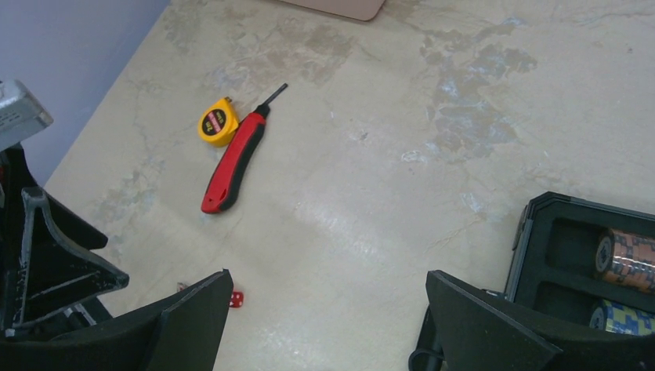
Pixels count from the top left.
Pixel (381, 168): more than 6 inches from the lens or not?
Yep
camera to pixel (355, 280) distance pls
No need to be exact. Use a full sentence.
The distance between the camera and pixel (355, 280) comes out to 14 inches.
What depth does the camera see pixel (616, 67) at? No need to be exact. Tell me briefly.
The camera is separated from pixel (616, 67) by 13 inches.
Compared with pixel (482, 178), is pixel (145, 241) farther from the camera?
Yep
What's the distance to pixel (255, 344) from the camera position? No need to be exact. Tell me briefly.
Pixel (255, 344) has a depth from the camera of 15 inches.
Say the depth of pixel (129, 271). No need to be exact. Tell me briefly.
Pixel (129, 271) lies at roughly 19 inches from the camera.
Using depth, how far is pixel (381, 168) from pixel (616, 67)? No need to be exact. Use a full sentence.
The real-world distance between pixel (381, 168) and pixel (616, 67) is approximately 10 inches.
